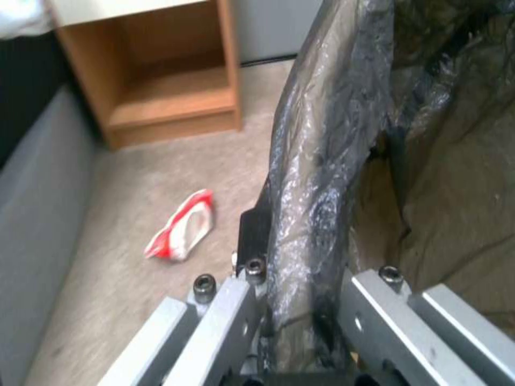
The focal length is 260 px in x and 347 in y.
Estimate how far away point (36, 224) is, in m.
0.514
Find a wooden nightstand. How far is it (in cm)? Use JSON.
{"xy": [160, 80], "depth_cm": 89.7}
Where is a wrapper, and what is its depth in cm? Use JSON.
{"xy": [183, 228], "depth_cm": 54.8}
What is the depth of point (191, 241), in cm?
57.4
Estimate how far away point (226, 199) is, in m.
0.649
